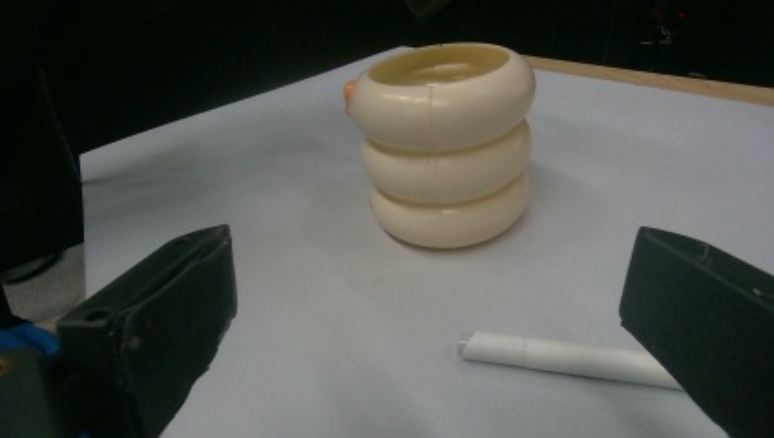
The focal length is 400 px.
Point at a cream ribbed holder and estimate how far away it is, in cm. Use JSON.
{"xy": [439, 103], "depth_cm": 18.5}
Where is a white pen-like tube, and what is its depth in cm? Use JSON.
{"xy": [610, 364], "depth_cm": 15.7}
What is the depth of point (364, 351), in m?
0.19
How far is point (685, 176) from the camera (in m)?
0.26
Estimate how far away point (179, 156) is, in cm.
43.5
